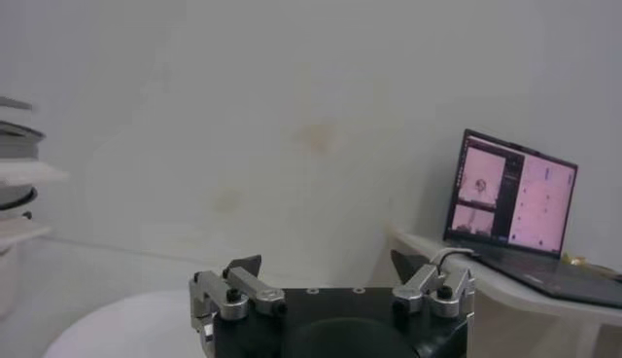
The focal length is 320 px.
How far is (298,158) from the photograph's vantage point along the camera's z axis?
0.710 m

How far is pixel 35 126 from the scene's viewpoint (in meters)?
0.574

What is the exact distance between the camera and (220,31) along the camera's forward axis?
2.092 feet

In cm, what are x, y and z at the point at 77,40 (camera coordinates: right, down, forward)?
(-42.6, -26.1, 57.1)

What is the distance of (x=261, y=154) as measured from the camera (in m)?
0.689

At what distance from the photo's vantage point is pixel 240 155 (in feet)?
2.224

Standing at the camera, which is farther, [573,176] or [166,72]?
[573,176]

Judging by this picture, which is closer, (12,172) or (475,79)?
(12,172)

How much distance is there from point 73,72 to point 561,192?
3.613 ft

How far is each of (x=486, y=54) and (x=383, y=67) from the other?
0.279 meters

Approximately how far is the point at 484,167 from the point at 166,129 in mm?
690

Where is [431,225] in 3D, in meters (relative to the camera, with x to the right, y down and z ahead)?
(0.295, 0.100, 0.803)

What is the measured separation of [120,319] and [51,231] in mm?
333

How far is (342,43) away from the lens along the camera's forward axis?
27.68 inches

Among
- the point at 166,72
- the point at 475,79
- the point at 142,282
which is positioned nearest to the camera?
the point at 142,282

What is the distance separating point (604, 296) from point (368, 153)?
1.589 ft

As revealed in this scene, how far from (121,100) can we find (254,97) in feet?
0.821

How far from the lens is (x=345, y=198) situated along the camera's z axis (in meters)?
0.745

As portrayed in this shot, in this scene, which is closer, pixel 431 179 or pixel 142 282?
pixel 142 282

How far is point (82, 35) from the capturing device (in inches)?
22.51

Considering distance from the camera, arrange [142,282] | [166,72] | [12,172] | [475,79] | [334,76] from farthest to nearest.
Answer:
[475,79], [334,76], [166,72], [142,282], [12,172]

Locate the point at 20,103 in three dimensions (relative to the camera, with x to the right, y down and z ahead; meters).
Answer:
(-0.519, -0.144, 0.562)

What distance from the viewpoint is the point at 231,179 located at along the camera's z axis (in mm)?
679
